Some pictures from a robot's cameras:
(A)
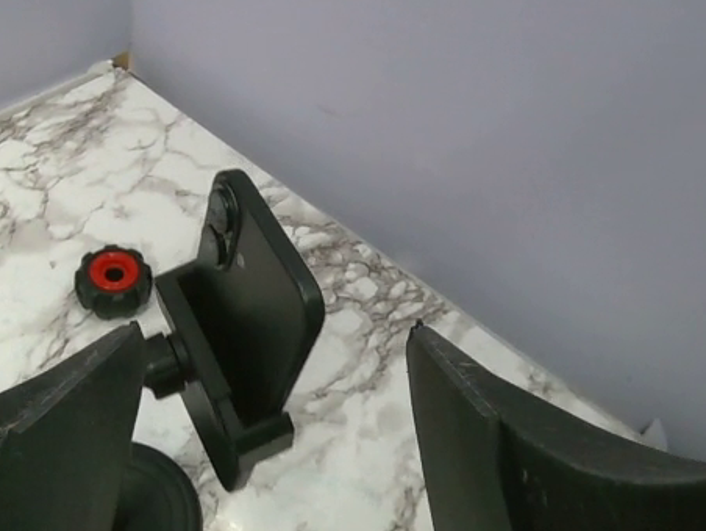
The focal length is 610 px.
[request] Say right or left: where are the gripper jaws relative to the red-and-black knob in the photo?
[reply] right
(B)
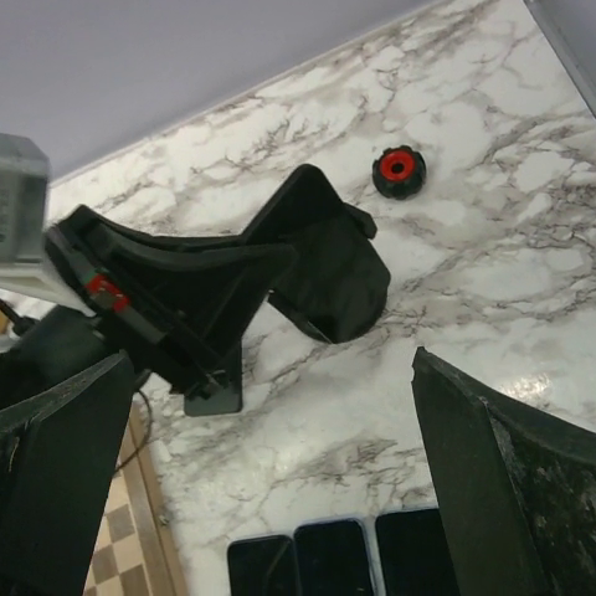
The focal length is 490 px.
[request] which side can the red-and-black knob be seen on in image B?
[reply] right
